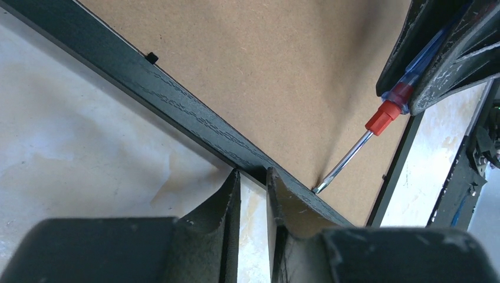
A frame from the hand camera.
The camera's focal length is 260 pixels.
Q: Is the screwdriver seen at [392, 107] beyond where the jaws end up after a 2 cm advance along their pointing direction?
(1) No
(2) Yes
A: (2)
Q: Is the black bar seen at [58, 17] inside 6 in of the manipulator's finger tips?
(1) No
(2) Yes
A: (2)
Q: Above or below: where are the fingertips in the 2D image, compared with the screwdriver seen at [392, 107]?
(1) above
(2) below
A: (2)
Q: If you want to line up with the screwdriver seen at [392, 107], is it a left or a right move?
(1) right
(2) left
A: (1)
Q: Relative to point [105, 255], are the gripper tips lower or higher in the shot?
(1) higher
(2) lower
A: (1)
